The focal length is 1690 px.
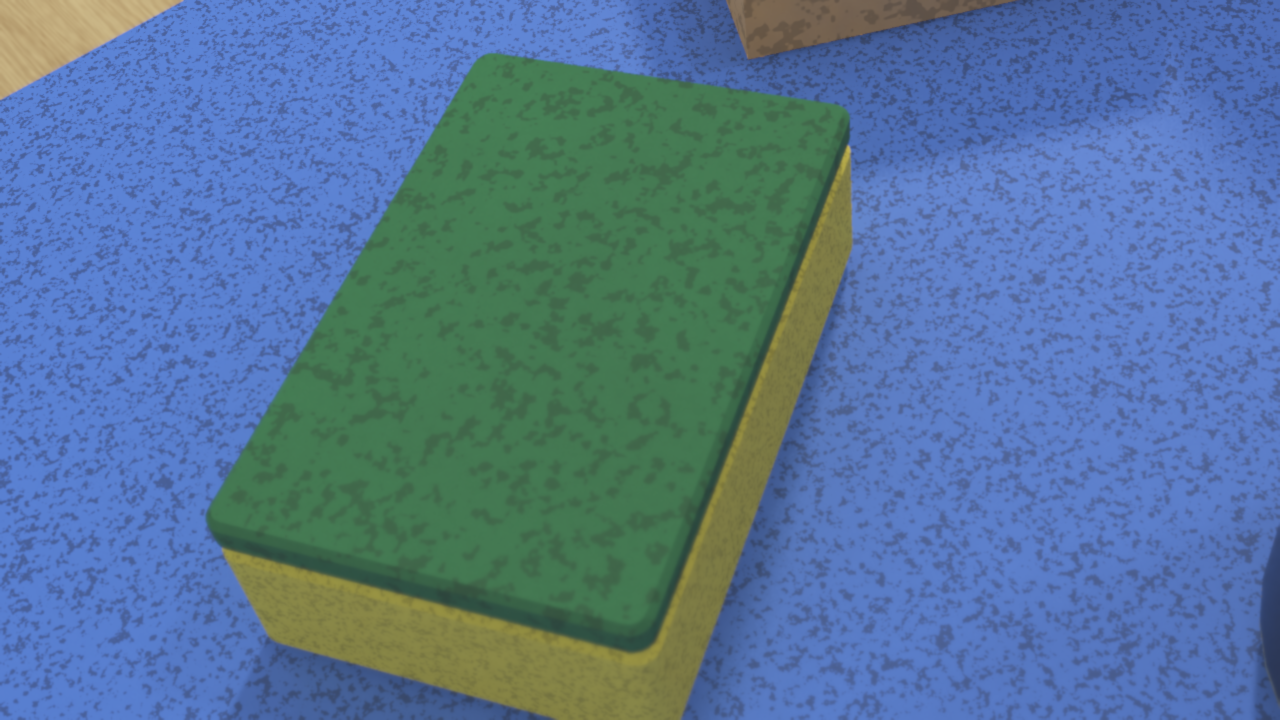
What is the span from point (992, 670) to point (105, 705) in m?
0.122

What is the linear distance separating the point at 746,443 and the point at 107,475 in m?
0.103

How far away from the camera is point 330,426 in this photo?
0.222 meters

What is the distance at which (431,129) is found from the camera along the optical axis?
0.303 m

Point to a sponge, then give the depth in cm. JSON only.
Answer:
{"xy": [550, 391], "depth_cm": 22.2}

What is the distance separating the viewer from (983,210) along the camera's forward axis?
275 mm

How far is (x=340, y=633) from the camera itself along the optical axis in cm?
22.6

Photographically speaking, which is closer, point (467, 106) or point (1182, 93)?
point (467, 106)

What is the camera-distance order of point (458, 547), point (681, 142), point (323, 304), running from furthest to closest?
point (323, 304), point (681, 142), point (458, 547)

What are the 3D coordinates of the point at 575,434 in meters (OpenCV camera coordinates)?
(-0.008, 0.010, 0.217)

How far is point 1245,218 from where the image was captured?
0.268 metres

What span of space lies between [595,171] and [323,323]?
0.046 meters

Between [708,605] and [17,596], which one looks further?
[17,596]

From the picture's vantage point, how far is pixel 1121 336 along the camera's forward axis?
0.839 ft

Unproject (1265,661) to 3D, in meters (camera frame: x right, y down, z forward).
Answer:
(0.079, 0.038, 0.214)

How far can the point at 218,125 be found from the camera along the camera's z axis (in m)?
0.310

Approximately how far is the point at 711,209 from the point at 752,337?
2.5 centimetres

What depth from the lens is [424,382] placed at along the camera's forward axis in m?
0.225
